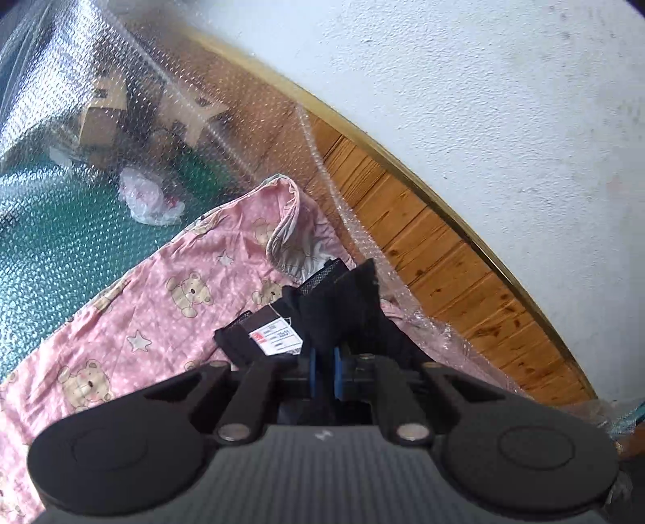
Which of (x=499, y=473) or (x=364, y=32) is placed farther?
(x=364, y=32)

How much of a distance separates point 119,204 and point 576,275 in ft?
2.648

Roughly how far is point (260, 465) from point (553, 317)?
0.689m

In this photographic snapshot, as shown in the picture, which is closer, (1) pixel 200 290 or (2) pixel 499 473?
(2) pixel 499 473

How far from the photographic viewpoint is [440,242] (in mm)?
489

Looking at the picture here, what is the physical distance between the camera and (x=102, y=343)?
24.6 centimetres

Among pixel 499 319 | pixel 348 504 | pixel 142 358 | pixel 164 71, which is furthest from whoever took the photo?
pixel 499 319

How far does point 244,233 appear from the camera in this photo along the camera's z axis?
429 millimetres

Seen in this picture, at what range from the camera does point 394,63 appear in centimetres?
34.3

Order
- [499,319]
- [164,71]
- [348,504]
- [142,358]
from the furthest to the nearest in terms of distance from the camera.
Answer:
[499,319]
[164,71]
[142,358]
[348,504]

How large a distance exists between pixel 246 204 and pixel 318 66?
0.238m

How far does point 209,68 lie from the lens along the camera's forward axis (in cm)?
38.5

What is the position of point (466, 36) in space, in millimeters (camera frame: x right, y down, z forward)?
(198, -334, 287)

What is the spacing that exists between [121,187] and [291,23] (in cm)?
35.4

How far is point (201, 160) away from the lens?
417 mm

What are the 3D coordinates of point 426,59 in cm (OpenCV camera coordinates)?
(14.2, -30.3, 32.8)

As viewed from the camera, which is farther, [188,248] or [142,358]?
[188,248]

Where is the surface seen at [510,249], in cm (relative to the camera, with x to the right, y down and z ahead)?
(32.8, -4.4, 46.1)

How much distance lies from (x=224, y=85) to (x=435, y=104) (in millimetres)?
331

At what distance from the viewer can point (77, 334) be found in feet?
0.757

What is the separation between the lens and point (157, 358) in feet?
0.926

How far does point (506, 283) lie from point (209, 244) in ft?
1.695

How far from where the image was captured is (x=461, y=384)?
3.20 inches
